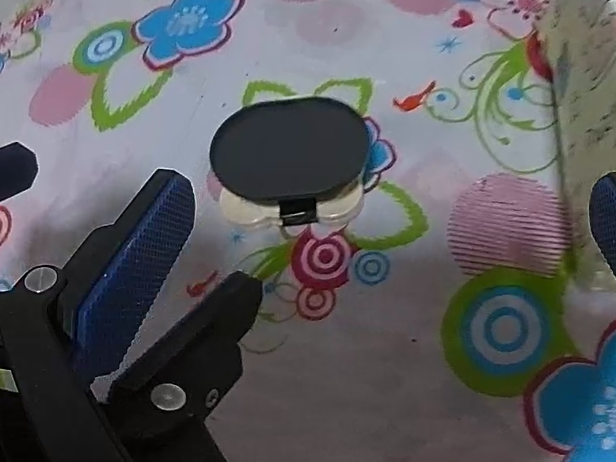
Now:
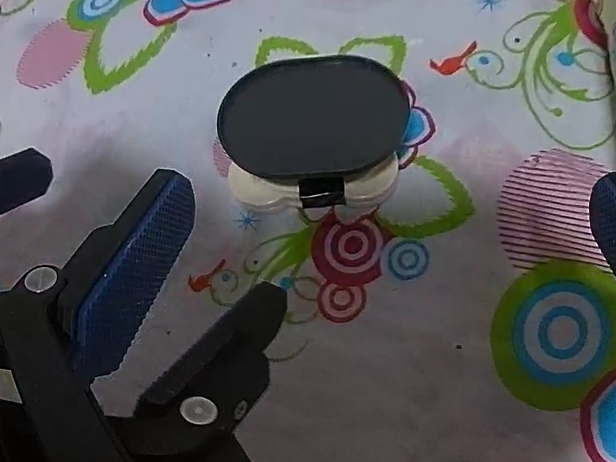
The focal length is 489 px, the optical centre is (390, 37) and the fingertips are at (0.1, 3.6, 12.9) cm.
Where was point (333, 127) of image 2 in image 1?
[307, 157]
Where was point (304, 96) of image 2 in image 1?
[283, 132]
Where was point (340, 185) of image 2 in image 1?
[313, 206]
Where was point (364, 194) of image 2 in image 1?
[334, 213]
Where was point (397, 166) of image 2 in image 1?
[362, 190]
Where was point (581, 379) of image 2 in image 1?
[523, 369]
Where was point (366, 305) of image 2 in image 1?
[336, 306]
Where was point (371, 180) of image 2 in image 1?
[340, 201]
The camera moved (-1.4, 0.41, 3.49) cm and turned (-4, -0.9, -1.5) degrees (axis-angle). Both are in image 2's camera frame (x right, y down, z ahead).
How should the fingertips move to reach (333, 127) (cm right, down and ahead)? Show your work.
Same point in image 1: (307, 157)
Lens distortion: too large to triangulate
Depth by eye ≈ 17.7 cm
Right of the camera = (x - centre x) * depth / focal length = (333 - 390) * 17.7 / 489 = -2.1 cm
Down from the camera = (y - centre y) * depth / focal length = (127 - 37) * 17.7 / 489 = 3.3 cm
From the fingertips = (right, down, depth) - fingertips = (-2.1, 3.3, 17.7) - (0.1, 3.6, 12.9) = (-2.2, -0.3, 4.8) cm
Would closing now pinch that exact spot? no
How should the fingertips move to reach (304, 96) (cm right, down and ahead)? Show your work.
Same point in image 1: (283, 132)
Lens distortion: too large to triangulate
Depth by eye ≈ 18.5 cm
Right of the camera = (x - centre x) * depth / focal length = (304 - 390) * 18.5 / 489 = -3.3 cm
Down from the camera = (y - centre y) * depth / focal length = (96 - 37) * 18.5 / 489 = 2.2 cm
From the fingertips = (right, down, depth) - fingertips = (-3.3, 2.2, 18.5) - (0.1, 3.6, 12.9) = (-3.4, -1.4, 5.6) cm
Would closing now pinch that exact spot? no
